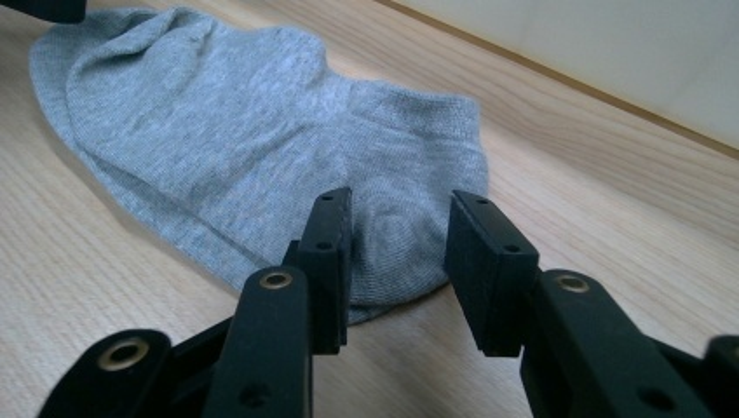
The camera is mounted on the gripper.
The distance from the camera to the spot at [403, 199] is 10.1 centimetres.
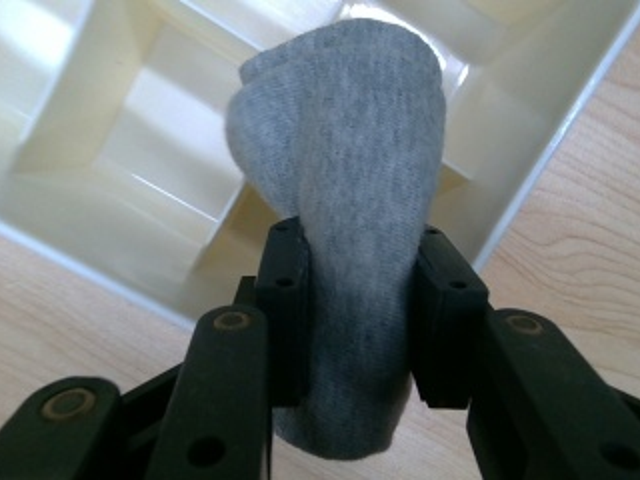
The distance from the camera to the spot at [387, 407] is 8.4 centimetres.
